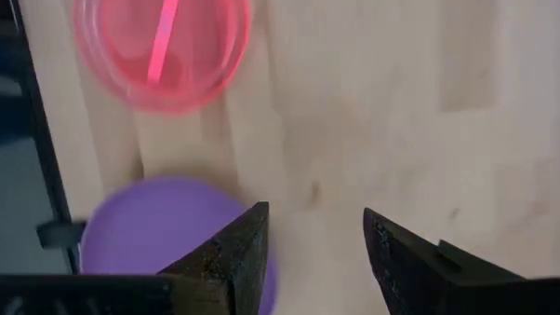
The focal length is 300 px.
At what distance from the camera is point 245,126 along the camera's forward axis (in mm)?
284

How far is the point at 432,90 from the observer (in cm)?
26.1

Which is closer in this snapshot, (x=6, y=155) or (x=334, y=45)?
(x=334, y=45)

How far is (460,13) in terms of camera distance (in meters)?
0.25

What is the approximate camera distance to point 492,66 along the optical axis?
252 millimetres

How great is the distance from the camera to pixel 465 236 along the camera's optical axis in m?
0.28

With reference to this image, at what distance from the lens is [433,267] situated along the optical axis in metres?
0.06

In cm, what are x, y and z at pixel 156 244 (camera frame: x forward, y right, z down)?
(31.3, -12.8, 9.1)

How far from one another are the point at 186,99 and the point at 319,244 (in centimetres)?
18.9

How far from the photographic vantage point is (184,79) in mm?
281

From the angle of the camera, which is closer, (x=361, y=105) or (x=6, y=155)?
(x=361, y=105)

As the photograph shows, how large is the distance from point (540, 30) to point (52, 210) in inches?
19.35

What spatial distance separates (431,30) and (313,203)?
0.18 m

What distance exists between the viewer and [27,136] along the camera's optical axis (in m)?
0.31

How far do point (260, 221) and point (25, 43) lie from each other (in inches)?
13.44

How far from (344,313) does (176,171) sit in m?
0.22

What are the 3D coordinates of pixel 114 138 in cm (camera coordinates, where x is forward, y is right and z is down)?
(30.1, -16.4, -1.9)

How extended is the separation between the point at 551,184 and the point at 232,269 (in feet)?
1.06

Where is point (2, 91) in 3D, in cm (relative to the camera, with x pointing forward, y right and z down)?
(30.3, -27.7, -6.5)

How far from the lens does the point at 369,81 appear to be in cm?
26.5
